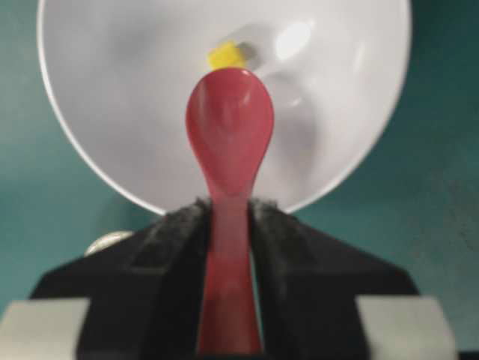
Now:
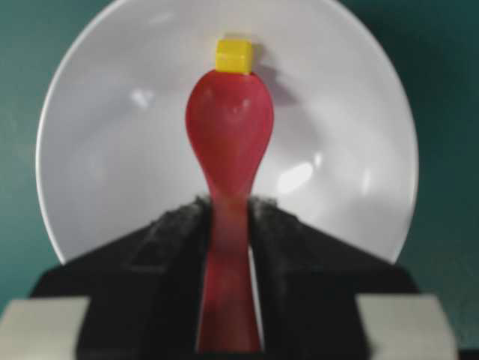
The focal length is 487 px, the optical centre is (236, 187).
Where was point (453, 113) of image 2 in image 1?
out of view
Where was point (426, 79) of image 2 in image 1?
out of view
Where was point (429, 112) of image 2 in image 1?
out of view
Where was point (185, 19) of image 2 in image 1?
out of view
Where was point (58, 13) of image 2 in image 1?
out of view
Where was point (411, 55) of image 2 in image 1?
out of view
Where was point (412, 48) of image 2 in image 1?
out of view
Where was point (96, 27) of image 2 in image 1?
out of view
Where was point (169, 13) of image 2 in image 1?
out of view
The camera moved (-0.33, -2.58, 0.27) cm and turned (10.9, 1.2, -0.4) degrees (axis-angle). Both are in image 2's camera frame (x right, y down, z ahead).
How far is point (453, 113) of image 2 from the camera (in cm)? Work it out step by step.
Match in image 1: out of view, so can't triangulate
Depth by eye: about 22.7 cm
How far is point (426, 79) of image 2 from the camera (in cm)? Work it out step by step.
Match in image 1: out of view, so can't triangulate
Depth by eye: about 22.8 cm
